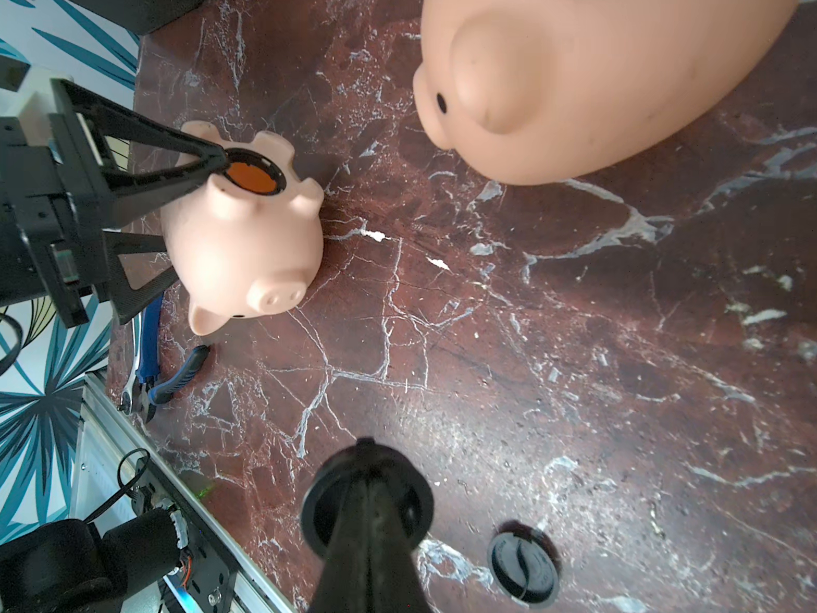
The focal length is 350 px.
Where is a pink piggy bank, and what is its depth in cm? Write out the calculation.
Pixel: (244, 229)
Opposite edges: (162, 228), (321, 229)
Size in pixels = √((321 - 162)² + (229 - 228)²) = 159 px
Physical size ≈ 9.9 cm
Depth = focal length × physical size / size in pixels = 350 × 9.9 / 159 = 21.8 cm
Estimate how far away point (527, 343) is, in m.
0.195
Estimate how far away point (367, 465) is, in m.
0.094
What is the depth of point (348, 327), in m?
0.265
